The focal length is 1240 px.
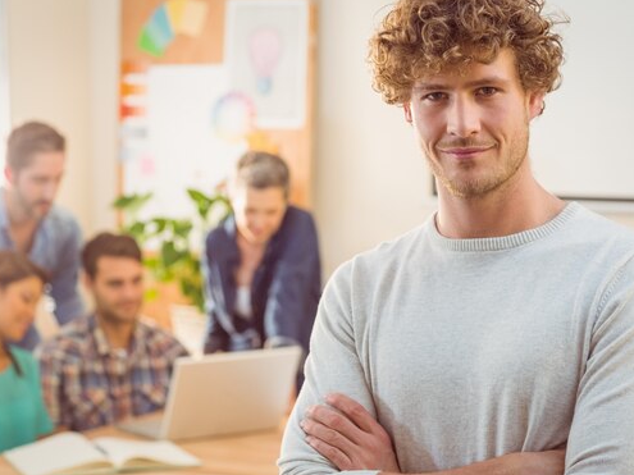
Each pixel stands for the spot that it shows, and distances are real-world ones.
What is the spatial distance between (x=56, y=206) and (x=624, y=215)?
6.39ft

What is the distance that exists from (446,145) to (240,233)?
250 centimetres

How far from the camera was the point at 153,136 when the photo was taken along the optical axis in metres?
4.90

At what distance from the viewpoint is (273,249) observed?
14.0ft

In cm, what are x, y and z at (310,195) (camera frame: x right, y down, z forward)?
(-2, -16, 464)

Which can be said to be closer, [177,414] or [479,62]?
[479,62]

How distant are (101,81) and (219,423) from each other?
2.15m

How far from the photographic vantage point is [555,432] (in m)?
1.80

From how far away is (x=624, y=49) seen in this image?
4094 millimetres

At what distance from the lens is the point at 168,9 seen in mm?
4836

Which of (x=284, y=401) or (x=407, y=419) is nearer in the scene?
(x=407, y=419)

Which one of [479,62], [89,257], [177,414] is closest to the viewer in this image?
[479,62]

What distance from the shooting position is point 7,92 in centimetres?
451

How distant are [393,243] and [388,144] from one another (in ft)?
8.46

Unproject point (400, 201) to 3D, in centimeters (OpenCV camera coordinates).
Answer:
(31, -13, 456)

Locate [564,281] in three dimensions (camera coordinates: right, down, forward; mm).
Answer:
(357, 63, 1793)

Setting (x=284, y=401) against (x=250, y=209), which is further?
(x=250, y=209)

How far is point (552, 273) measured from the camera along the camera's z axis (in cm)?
181

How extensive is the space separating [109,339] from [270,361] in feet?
2.68

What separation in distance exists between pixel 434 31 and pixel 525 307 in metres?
0.43

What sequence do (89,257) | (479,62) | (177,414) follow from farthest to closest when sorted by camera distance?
1. (89,257)
2. (177,414)
3. (479,62)

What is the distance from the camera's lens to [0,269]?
12.8 feet

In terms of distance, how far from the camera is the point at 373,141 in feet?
15.1
